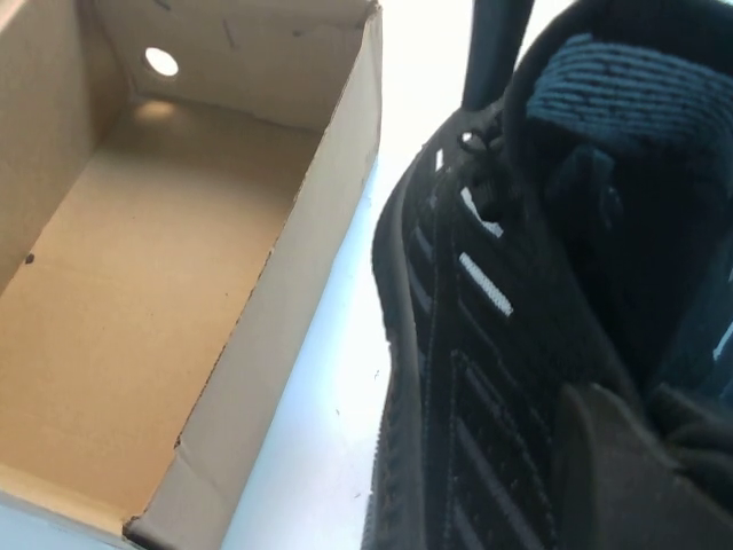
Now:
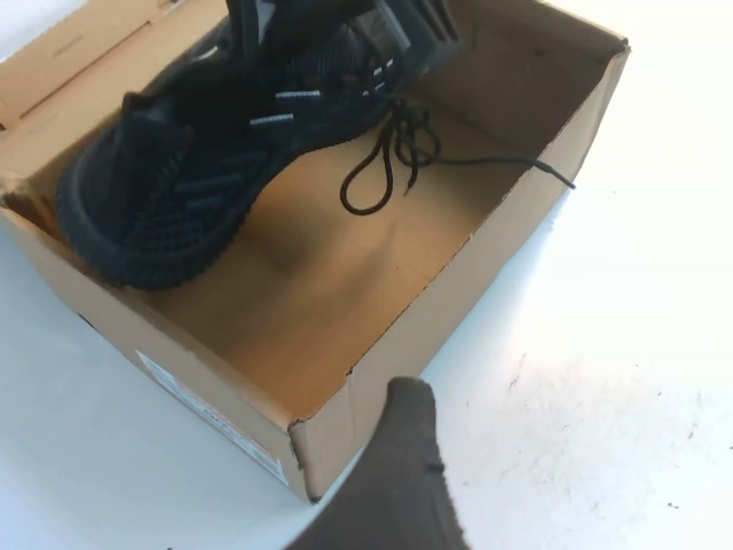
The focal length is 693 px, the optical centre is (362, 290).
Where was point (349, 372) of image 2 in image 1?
[177, 444]
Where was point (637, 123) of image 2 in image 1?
[422, 75]
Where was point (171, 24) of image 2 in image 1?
out of view
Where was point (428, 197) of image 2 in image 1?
[238, 209]
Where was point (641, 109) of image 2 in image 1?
[423, 60]
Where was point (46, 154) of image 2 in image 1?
out of view
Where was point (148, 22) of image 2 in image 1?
out of view
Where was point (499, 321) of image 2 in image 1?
[345, 315]
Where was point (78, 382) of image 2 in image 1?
out of view
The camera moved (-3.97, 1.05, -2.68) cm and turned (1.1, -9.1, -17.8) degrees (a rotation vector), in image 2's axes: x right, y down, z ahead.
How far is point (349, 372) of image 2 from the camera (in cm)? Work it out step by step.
In image 1: (177, 444)
Lens distortion: small
With the camera's turn undone = (177, 444) rotated by (-1.1, 9.1, 17.8) degrees = (250, 407)
Parallax in x = 250 - 349 = -99 px
Pixels from centre = 250 - 362 = -112 px
Depth = (focal length * move right - pixels from centre * move ahead) / parallax = (693 * (-3.97) - (-112) * (-2.68)) / (-99) = (-2751.21 - 300.16) / (-99) = -3051.37 / (-99) = 30.8 cm
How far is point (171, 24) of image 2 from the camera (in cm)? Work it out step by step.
In image 1: out of view, so can't triangulate
Depth by eye ~ 54.6 cm
